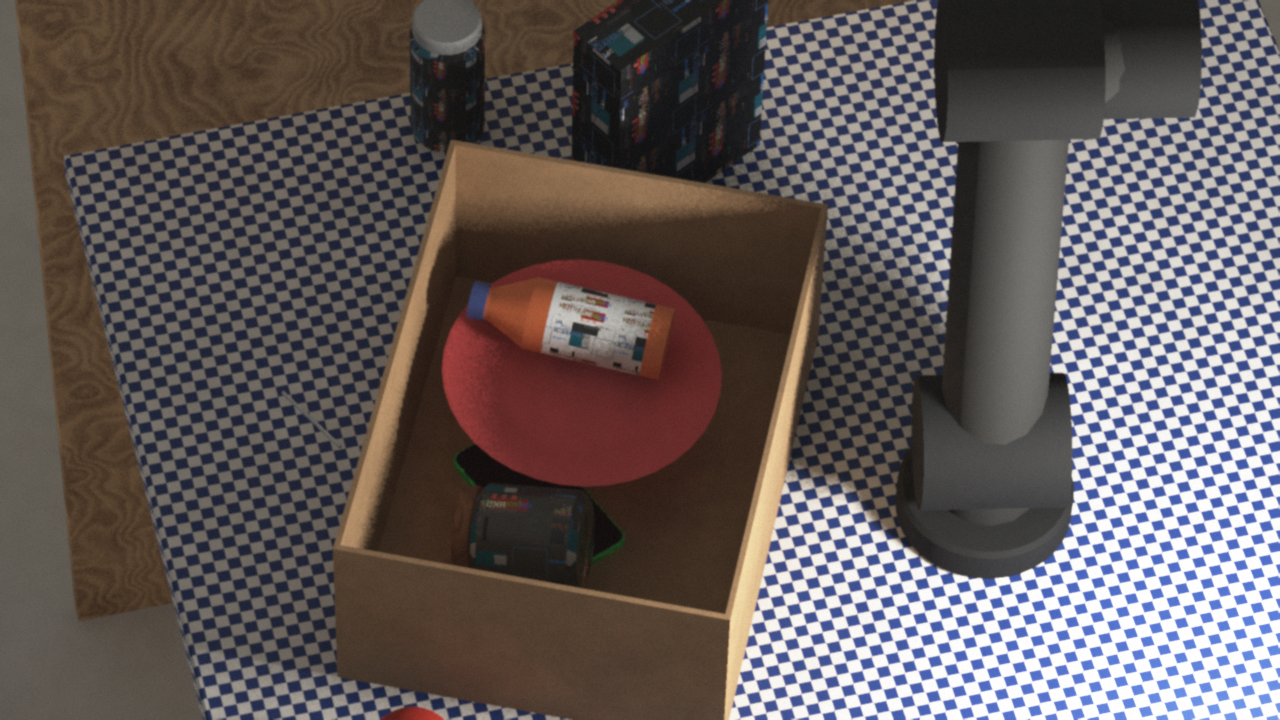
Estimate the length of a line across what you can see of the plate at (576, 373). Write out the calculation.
Physical size ≈ 21.7 cm
Edges: (442, 373), (721, 373)
Size in the image = 721 - 442 = 279 px
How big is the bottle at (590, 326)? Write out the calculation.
Physical size ≈ 15.8 cm
Edges: (470, 299), (668, 344)
Size in the image = √((668 - 470)² + (344 - 299)²) = 203 px
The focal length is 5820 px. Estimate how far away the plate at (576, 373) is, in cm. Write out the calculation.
Depth = focal length · physical size / size in the image = 5820 · 21.7 / 279 = 452.7 cm
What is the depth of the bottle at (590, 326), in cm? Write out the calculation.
Depth = focal length · physical size / size in the image = 5820 · 15.8 / 203 = 453.0 cm
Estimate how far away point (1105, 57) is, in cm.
423.4
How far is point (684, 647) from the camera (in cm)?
432.2
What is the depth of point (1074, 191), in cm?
475.0
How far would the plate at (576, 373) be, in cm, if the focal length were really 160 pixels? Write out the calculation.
Depth = focal length · physical size / size in the image = 160 · 21.7 / 279 = 12.4 cm
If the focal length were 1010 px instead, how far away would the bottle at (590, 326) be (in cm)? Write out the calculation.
Depth = focal length · physical size / size in the image = 1010 · 15.8 / 203 = 78.6 cm
